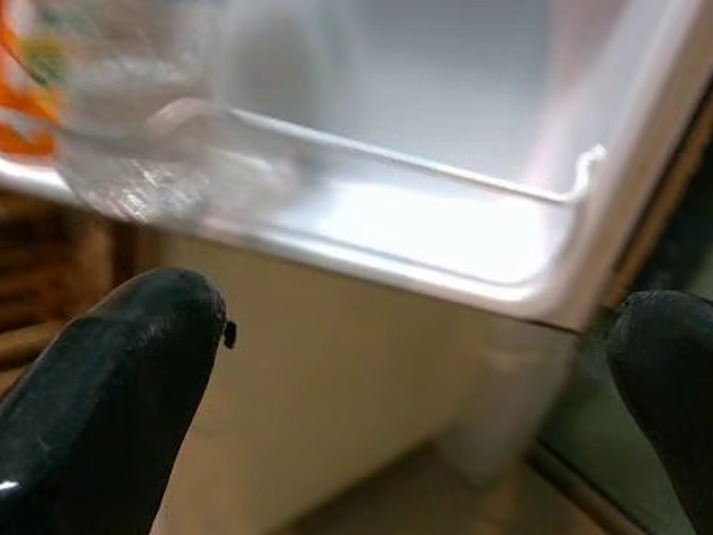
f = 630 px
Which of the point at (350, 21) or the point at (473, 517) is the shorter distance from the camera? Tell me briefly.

The point at (350, 21) is in front.

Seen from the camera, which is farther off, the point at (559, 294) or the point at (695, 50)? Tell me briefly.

The farther one is the point at (559, 294).

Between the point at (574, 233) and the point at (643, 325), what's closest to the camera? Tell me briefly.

Looks like the point at (643, 325).

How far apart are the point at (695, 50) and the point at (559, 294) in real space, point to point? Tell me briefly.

About 11.6 cm, straight-line.

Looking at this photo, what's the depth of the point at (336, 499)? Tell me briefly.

It's 93.6 cm away.

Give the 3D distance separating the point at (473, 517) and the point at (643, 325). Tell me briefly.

Close to 95.5 cm.

